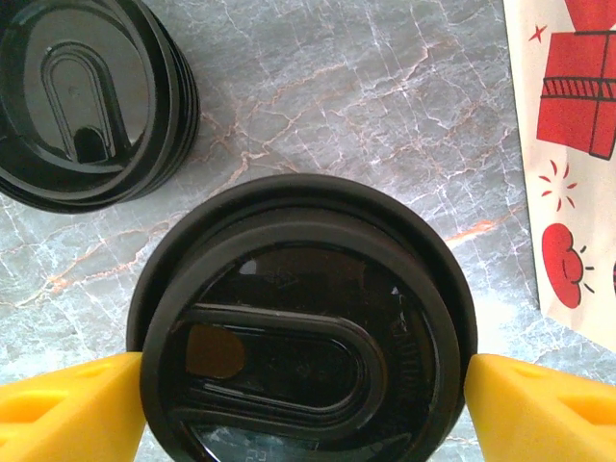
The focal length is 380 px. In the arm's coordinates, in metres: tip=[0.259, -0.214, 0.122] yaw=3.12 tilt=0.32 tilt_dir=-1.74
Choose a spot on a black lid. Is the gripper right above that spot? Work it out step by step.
Black lid: at (304, 332)
Where the gripper would land: (308, 372)
Offset right in the picture: about 0.000 m
Offset up in the picture: about 0.013 m
Picture right, in the arm's axes = (cos(yaw), sin(yaw)) = (cos(3.12), sin(3.12)) = (-1.000, 0.022)
Picture up, in the arm's axes = (-sin(yaw), cos(yaw)) = (-0.022, -1.000)
Move = offset right * picture right + offset up * picture up = 0.000 * (-1.000, 0.022) + 0.013 * (-0.022, -1.000) = (0.000, -0.013) m
Target = tip + move = (0.259, -0.214) + (0.000, -0.013) = (0.259, -0.227) m
Length of the move = sqrt(0.000^2 + (-0.013)^2) = 0.013 m
Lined up (within 0.02 m)? 0.013 < 0.02, so yes
